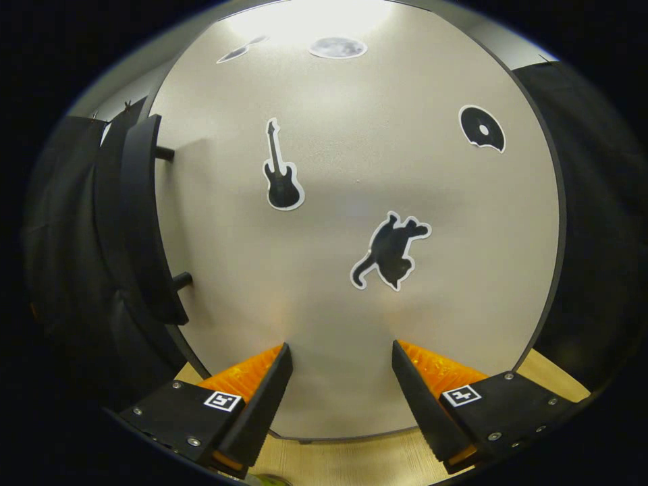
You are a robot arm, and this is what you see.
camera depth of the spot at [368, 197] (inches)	5
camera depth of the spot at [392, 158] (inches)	5
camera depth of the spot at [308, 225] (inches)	6
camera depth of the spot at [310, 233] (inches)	6
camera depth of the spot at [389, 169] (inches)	5
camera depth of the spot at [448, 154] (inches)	5
